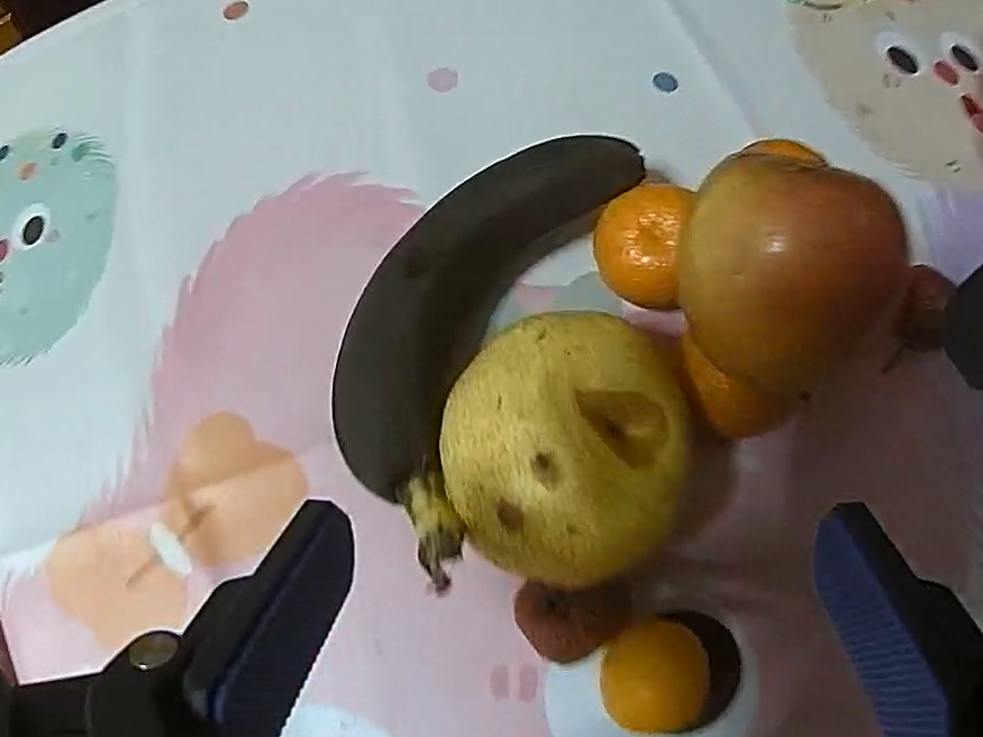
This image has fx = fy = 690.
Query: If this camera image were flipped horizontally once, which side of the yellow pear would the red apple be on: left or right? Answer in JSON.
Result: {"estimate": "left"}
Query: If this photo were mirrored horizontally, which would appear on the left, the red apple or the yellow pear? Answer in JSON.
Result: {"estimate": "the red apple"}
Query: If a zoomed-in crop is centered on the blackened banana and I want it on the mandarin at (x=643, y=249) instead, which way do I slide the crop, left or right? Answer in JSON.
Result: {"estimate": "right"}
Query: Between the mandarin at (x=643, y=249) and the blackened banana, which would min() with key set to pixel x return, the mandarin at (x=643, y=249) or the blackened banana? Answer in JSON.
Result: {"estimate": "the blackened banana"}
